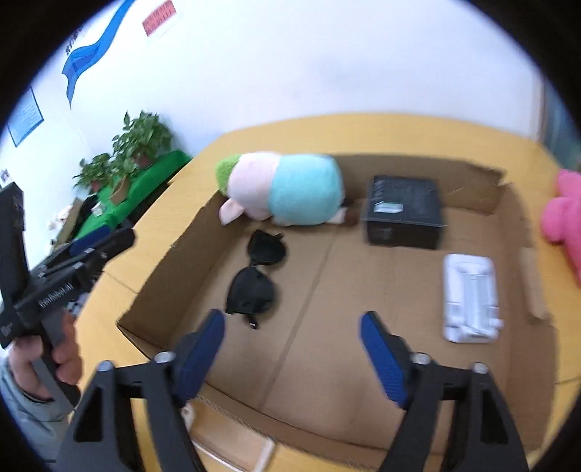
Which would the camera see as farther away: the cardboard box located at (299,381) or the plush pig located at (295,189)? plush pig
Looking at the plush pig located at (295,189), how wide is it, in m? 0.105
distance from camera to the black product box located at (402,214), in m? 0.248
